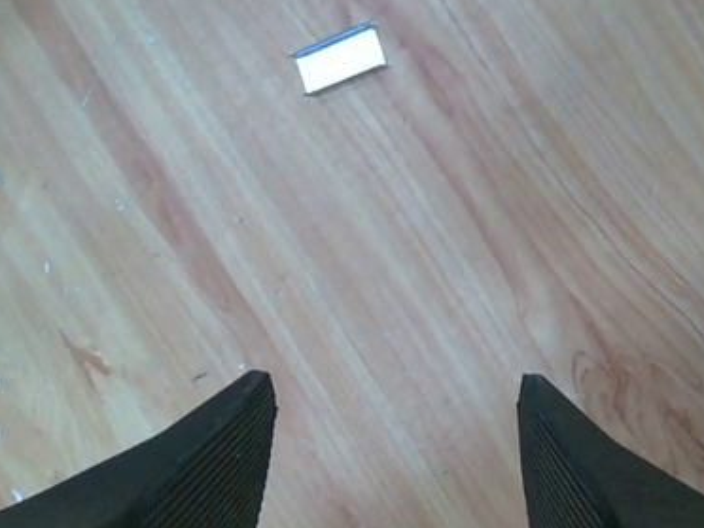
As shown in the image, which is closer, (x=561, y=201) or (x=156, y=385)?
(x=561, y=201)

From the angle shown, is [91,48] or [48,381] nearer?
[91,48]

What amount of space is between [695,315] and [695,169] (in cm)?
4.1

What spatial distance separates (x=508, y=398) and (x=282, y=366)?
0.250 ft

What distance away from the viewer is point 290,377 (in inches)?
10.80

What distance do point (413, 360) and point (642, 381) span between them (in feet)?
0.23

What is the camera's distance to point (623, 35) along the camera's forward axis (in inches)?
8.53

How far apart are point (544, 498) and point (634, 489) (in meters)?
0.02

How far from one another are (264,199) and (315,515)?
0.11m

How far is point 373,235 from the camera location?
0.25 metres

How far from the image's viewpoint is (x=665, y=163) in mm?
218

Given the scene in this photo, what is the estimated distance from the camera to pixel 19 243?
30.6cm

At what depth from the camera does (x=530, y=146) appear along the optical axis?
0.759 ft

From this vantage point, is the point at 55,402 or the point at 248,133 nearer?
the point at 248,133

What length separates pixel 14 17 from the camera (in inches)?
11.37

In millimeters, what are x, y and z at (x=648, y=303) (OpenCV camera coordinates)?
(85, 11, 226)

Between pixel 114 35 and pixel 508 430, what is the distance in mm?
180

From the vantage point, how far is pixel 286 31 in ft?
0.83

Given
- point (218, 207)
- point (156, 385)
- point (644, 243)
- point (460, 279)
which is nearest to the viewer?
point (644, 243)

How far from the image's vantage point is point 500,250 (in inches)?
9.44

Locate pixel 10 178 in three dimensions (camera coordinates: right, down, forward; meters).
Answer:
(-0.121, -0.030, 0.302)

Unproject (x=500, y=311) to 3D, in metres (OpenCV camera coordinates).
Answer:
(0.045, 0.014, 0.243)

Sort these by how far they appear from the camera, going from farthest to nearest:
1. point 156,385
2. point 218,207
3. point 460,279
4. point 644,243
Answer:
1. point 156,385
2. point 218,207
3. point 460,279
4. point 644,243
